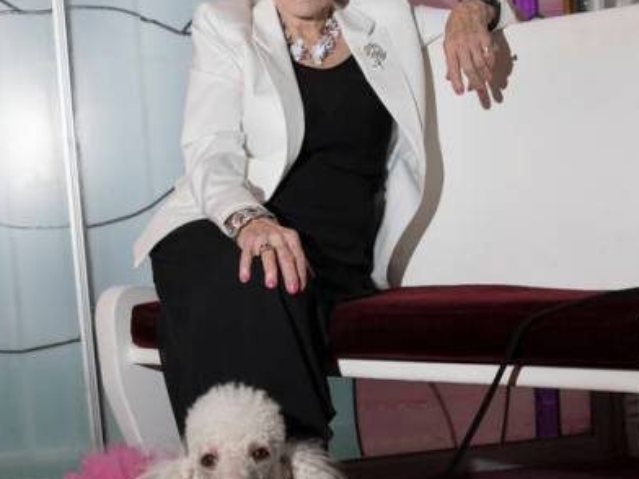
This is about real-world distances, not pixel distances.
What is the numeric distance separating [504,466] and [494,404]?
0.17 metres

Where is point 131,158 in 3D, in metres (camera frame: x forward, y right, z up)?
(2.79, -0.48, 0.20)

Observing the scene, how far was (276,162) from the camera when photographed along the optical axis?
1927 millimetres

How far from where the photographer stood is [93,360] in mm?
2776

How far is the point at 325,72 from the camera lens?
6.59ft

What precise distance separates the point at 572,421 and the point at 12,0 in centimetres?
184

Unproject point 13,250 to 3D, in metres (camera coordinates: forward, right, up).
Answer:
(2.76, -0.77, -0.03)

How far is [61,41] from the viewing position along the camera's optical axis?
273 centimetres

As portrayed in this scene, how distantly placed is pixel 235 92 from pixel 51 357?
1122 millimetres

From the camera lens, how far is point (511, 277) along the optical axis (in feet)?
6.97

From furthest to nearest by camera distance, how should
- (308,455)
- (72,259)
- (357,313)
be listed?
(72,259) → (357,313) → (308,455)

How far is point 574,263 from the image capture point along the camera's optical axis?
6.69 feet

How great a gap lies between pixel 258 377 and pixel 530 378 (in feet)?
1.31

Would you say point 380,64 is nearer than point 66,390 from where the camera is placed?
Yes

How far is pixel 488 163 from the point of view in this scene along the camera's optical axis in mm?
2165

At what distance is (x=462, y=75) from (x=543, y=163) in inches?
9.4

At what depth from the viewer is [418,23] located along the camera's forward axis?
2.13m

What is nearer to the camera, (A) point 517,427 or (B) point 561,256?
(B) point 561,256

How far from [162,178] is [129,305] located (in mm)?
732

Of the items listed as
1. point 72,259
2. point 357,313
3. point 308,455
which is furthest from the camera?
point 72,259

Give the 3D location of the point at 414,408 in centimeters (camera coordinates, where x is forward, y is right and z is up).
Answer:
(291, 26, -45)

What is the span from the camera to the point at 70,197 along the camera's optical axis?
275cm

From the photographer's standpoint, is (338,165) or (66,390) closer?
(338,165)
